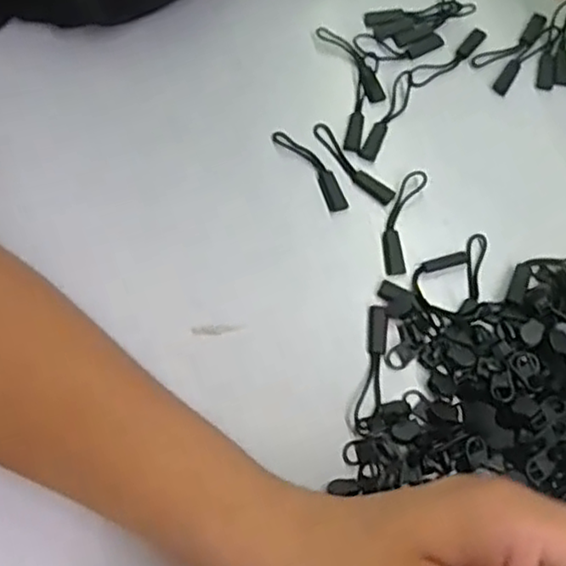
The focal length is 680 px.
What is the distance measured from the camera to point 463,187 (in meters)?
0.360

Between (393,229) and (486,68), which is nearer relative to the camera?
(393,229)

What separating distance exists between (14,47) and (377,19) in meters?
0.213

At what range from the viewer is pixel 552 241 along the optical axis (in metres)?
0.346

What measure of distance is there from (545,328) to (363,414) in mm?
97

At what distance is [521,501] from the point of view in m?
0.218

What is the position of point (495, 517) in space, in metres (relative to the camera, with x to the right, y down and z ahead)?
(0.067, 0.073, 0.215)

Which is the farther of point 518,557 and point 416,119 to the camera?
point 416,119

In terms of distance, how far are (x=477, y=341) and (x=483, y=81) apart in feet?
0.529

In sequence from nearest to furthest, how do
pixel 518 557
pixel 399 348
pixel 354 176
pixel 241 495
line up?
pixel 518 557 → pixel 241 495 → pixel 399 348 → pixel 354 176

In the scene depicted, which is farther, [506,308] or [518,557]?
[506,308]

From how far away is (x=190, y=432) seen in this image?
0.256 m

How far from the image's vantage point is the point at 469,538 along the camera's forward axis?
21.2 cm

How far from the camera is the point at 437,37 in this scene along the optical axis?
1.291ft

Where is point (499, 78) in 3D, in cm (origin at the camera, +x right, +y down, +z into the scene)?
(12.8, -12.1, 38.5)

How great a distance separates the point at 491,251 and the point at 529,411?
0.085 metres

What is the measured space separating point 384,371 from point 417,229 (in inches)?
3.07

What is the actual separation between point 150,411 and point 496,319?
0.171m

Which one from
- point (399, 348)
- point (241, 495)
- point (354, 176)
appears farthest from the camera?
point (354, 176)

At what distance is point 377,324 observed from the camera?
33.3 centimetres

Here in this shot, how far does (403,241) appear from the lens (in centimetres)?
34.8

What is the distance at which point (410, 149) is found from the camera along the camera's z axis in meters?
0.369

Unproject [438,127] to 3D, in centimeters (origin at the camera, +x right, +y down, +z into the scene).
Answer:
(8.9, -8.8, 37.4)
